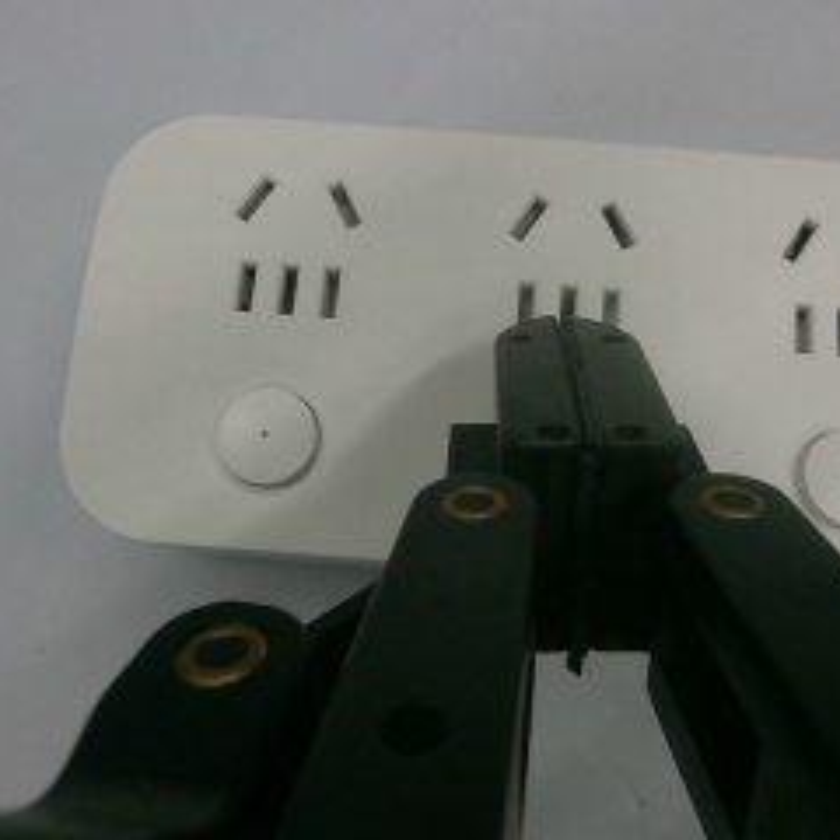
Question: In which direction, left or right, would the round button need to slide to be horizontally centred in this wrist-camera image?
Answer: right

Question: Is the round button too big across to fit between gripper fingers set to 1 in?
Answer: no

